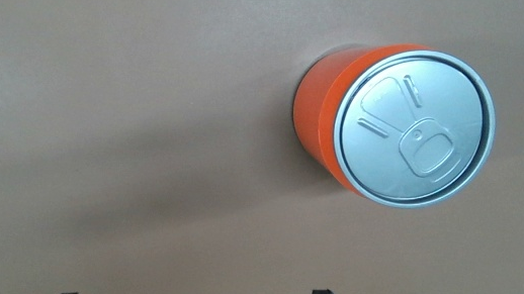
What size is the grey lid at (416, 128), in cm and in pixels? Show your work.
True span ≈ 16.3 cm
Opposite edges: (335, 128), (494, 128)
Span in pixels = 494 - 335 = 159 px
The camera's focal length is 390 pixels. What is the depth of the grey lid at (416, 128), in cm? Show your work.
Distance = focal length · true span / span in pixels = 390 · 16.3 / 159 = 40.0 cm
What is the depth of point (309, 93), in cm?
50.7
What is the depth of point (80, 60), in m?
0.59
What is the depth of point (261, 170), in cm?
62.4
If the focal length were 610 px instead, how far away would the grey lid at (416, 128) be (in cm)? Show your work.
Distance = focal length · true span / span in pixels = 610 · 16.3 / 159 = 62.5 cm
